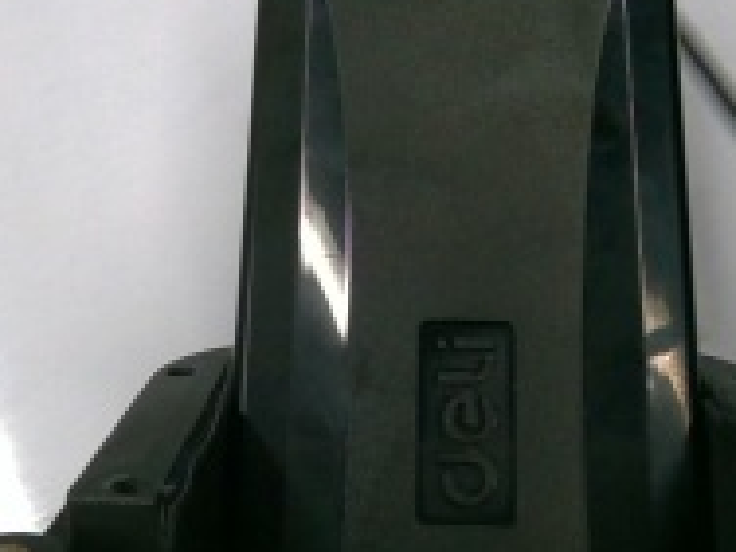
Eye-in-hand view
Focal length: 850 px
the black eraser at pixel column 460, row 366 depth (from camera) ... 77 millimeters.
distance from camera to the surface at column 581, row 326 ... 78 millimeters.
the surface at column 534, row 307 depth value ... 79 millimeters.
